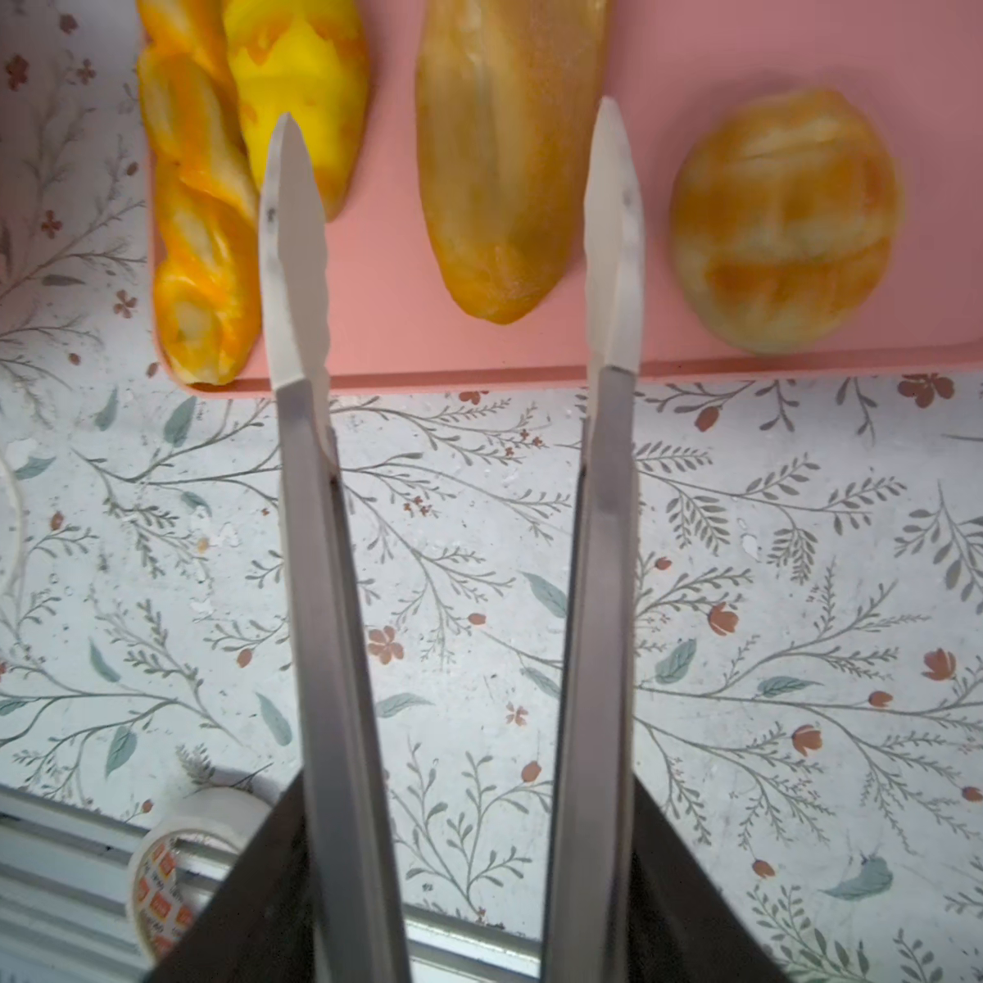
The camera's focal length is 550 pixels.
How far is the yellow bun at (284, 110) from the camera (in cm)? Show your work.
Physical span ≈ 5.4 cm
Edges: (238, 110), (367, 110)
Apparent span = 367 − 238 = 129 px
Distance = focal length × physical span / apparent span = 550 × 5.4 / 129 = 23.0 cm
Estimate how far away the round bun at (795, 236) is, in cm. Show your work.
Physical span ≈ 7.5 cm
Edges: (720, 123), (848, 316)
Apparent span = √((848 − 720)² + (316 − 123)²) = 232 px
Distance = focal length × physical span / apparent span = 550 × 7.5 / 232 = 17.8 cm
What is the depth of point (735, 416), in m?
0.229
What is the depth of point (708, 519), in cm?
23.3
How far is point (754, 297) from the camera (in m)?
0.189
